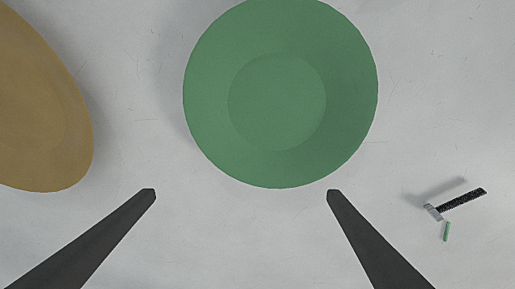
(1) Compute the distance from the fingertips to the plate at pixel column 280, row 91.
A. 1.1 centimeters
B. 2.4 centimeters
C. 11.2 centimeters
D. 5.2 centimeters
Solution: C.
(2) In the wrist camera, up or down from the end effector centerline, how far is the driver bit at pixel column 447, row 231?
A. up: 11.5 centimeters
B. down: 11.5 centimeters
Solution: B.
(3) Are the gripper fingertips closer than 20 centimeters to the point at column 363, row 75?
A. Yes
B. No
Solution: A.
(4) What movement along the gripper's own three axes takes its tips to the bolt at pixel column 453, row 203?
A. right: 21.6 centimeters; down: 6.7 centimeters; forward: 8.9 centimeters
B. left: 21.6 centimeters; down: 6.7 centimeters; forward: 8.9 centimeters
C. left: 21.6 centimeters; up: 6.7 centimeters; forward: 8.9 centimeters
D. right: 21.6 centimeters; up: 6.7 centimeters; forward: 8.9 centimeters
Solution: A.
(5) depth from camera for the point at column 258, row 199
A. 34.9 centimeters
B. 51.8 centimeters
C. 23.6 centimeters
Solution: C.
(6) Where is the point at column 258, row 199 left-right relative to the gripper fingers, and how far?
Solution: right: 0.9 centimeters
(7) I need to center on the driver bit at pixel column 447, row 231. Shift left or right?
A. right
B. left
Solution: A.
